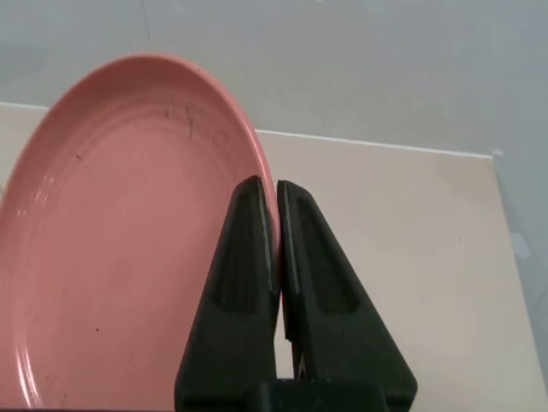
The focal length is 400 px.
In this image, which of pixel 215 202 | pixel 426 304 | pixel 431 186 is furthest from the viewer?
pixel 431 186

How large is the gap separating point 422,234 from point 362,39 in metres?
0.31

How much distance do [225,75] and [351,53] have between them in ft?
0.74

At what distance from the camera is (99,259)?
180 mm

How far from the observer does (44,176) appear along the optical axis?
19.5 cm

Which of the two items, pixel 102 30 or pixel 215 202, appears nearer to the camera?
pixel 215 202

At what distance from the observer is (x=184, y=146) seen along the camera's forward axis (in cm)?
16.3

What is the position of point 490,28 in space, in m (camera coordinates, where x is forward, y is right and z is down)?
(0.568, 0.298, -0.246)

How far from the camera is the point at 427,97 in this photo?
646 millimetres

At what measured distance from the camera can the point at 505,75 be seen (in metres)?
0.60

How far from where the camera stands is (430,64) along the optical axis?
0.62 m

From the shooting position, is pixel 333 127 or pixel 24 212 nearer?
pixel 24 212

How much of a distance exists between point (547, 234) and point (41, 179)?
0.81 m

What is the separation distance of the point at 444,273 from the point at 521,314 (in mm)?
91

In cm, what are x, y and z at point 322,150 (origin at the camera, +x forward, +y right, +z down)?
(73.0, 8.6, -10.1)

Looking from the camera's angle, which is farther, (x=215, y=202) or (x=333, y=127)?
(x=333, y=127)

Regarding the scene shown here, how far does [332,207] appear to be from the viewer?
0.61 meters

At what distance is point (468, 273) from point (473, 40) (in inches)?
12.92

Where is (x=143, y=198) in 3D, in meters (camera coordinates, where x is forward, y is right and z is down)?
(0.172, -0.059, -0.004)

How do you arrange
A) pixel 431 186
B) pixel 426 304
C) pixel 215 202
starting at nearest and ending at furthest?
pixel 215 202 → pixel 426 304 → pixel 431 186

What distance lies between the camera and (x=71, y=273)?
186 mm

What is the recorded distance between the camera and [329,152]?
2.387ft

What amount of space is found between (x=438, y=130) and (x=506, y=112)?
0.10m
